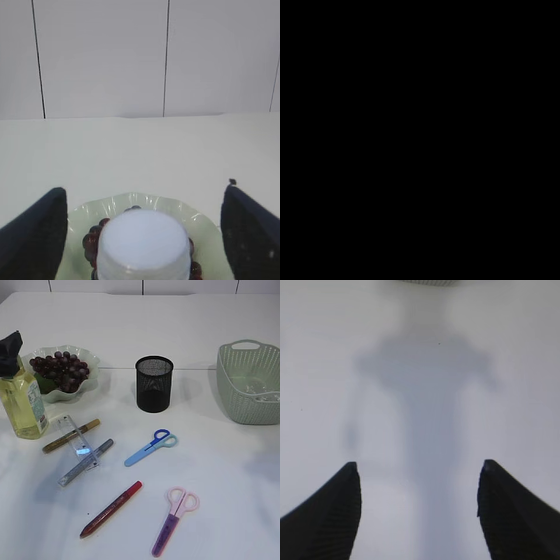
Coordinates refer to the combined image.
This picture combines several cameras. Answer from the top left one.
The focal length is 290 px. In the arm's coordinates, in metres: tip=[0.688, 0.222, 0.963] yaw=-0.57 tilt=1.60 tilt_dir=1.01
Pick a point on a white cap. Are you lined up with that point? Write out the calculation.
White cap: at (143, 244)
Going straight down, the gripper lands at: (143, 229)
Error right in the image ≈ 0.000 m
Error up in the image ≈ -0.009 m
Image right, in the arm's axes = (cos(yaw), sin(yaw)) = (cos(-0.57), sin(-0.57)) = (0.842, -0.540)
Image up, in the arm's axes = (-sin(yaw), cos(yaw)) = (0.540, 0.842)
Move = error right × image right + error up × image up = 0.000 × (0.842, -0.540) + (-0.009) × (0.540, 0.842) = (-0.005, -0.008) m
Target = tip + move = (0.688, 0.222) + (-0.005, -0.008) = (0.683, 0.214) m
Distance to move = √((-0.005)² + (-0.008)²) = 0.009 m
Lined up (within 0.02 m)? 0.009 < 0.02, so yes
